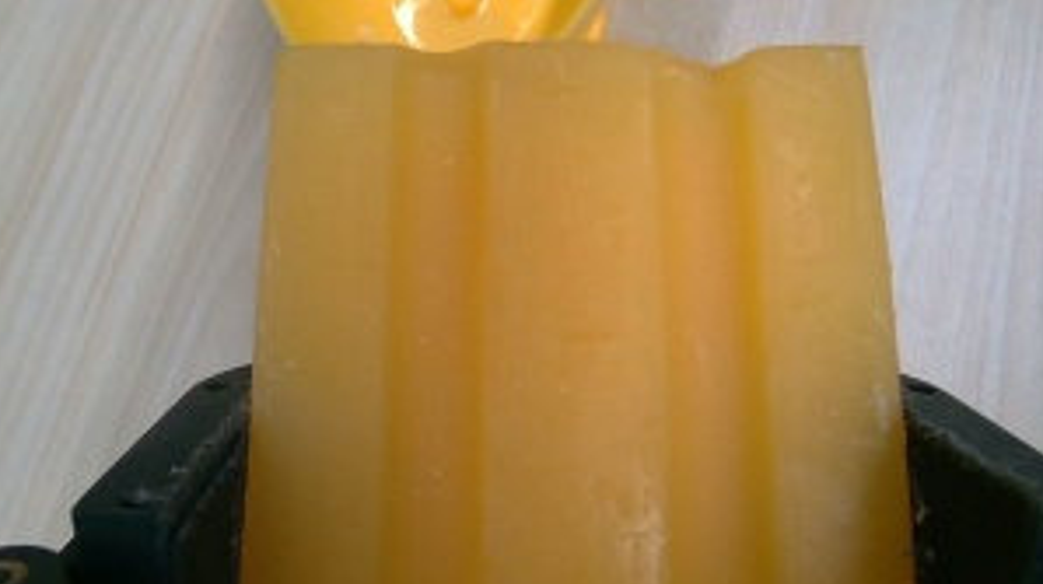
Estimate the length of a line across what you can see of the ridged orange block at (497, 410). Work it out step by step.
Actual span ≈ 6.7 cm
Edges: (253, 410), (901, 410)
Apparent span = 901 - 253 = 648 px
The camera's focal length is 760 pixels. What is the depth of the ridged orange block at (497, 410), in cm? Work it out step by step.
Distance from the camera = focal length · actual span / apparent span = 760 · 6.7 / 648 = 7.9 cm
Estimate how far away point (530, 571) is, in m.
0.074
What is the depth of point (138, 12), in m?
0.203
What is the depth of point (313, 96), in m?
0.085
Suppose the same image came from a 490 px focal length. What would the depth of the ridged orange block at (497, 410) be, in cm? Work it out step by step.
Distance from the camera = focal length · actual span / apparent span = 490 · 6.7 / 648 = 5.1 cm
